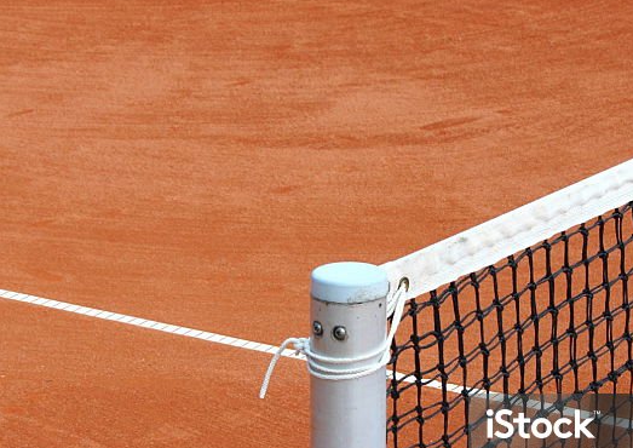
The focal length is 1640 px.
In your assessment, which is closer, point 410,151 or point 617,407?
point 617,407

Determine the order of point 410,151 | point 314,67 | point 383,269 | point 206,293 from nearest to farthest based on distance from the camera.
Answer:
1. point 383,269
2. point 206,293
3. point 410,151
4. point 314,67

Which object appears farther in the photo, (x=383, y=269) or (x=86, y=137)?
(x=86, y=137)

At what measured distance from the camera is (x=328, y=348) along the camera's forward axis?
11.4ft

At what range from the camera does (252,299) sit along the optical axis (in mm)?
9444

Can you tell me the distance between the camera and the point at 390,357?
146 inches

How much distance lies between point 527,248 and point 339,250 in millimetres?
5881

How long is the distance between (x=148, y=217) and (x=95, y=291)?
131 centimetres

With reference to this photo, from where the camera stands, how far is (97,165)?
1187 cm

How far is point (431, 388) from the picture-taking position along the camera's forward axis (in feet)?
27.2

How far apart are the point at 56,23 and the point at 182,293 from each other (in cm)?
690

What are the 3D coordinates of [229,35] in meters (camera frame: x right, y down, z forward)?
(-0.81, -1.74, 15.31)

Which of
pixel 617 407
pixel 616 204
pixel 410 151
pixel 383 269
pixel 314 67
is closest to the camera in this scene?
pixel 383 269

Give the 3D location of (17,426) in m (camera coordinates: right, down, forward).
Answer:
(-1.46, 0.99, 8.02)

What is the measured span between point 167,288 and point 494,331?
1.97 m

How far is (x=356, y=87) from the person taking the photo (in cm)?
1371

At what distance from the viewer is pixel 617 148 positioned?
474 inches

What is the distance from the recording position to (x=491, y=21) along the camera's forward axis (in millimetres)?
15740

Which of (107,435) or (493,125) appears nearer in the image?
(107,435)

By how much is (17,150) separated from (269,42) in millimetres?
3517

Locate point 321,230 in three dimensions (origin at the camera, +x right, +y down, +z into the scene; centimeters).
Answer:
(3, 4, 1057)

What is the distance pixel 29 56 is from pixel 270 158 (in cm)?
368

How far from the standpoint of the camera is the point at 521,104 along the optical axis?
13165 mm
